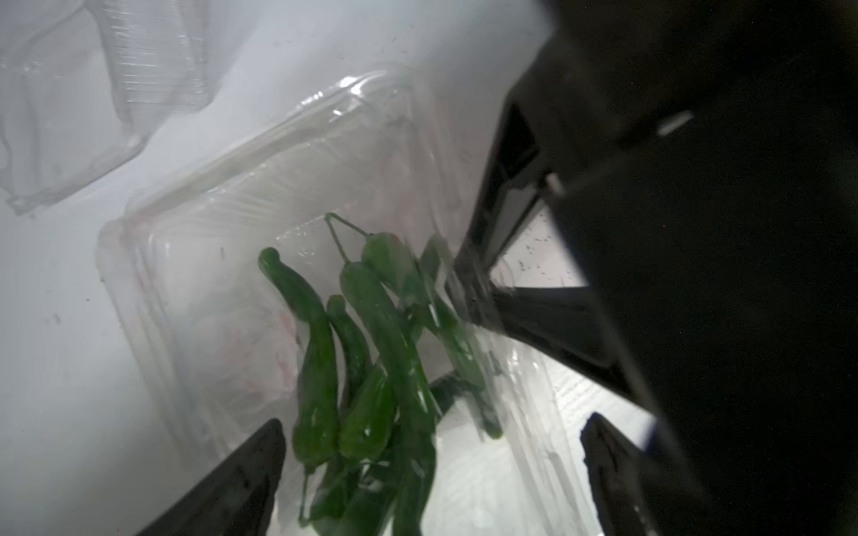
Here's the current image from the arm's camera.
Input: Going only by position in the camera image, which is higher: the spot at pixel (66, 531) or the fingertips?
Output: the fingertips
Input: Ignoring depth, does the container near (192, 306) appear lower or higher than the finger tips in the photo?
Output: higher
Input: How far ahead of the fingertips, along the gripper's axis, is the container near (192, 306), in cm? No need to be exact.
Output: about 13 centimeters
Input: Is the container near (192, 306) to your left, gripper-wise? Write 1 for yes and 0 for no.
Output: 1
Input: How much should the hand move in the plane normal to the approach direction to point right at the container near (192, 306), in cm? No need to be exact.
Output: 18 centimeters to the left; 4 centimeters down
